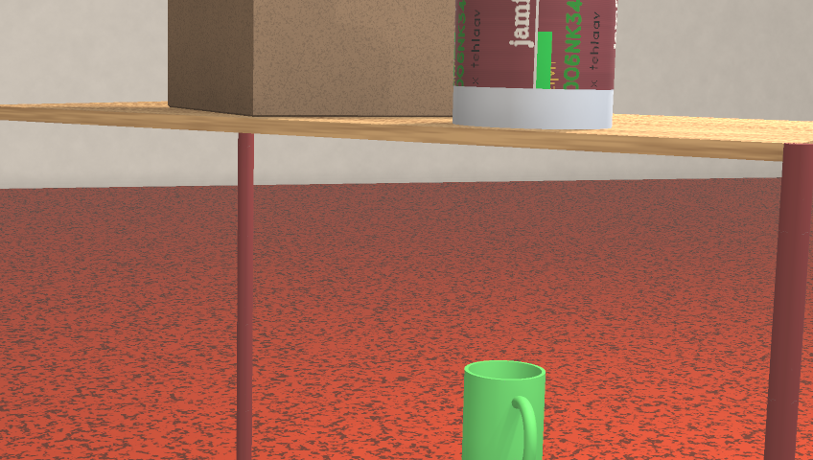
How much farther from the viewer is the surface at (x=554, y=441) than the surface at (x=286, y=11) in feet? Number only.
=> 2.0
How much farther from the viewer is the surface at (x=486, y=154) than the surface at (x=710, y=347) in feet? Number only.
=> 7.2
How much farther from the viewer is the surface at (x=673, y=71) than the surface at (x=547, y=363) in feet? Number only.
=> 8.2
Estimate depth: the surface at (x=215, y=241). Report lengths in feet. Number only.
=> 7.6
